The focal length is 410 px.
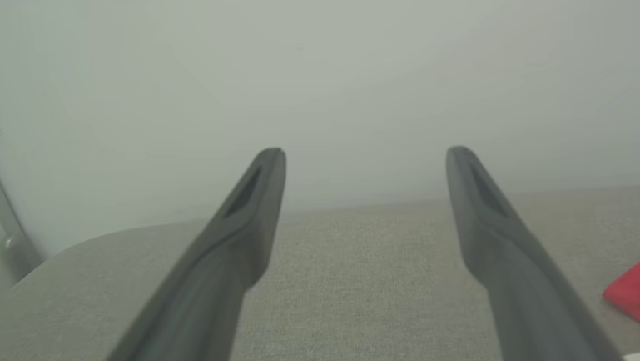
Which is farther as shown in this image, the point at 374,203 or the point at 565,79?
the point at 374,203

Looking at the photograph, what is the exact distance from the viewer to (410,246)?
1.294 feet

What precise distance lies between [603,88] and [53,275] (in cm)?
74.6

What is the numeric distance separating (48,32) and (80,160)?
0.21 m

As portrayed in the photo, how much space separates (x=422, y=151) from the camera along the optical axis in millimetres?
637

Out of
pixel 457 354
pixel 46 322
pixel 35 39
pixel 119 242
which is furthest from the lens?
pixel 35 39

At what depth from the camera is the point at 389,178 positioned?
66.5 centimetres

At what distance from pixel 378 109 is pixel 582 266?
1.212 ft

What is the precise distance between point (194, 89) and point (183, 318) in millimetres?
615

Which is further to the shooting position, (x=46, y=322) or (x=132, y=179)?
(x=132, y=179)

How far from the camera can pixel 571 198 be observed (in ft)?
1.39

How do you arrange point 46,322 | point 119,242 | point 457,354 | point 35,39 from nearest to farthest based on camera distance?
point 457,354, point 46,322, point 119,242, point 35,39

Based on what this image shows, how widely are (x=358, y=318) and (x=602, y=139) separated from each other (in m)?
0.52

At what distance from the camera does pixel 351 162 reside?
66.1 centimetres

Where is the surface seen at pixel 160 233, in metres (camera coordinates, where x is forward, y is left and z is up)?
(0.516, 0.184, -0.060)

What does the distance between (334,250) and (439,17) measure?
36.0 cm

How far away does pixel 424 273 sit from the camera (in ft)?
1.16

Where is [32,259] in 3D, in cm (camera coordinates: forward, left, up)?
(81.4, 51.1, -13.9)

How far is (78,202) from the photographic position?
2.504ft

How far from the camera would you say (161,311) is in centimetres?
7.1

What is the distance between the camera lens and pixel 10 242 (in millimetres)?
772

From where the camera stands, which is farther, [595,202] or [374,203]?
[374,203]

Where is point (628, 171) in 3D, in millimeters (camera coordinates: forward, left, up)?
(605, -508, 10)
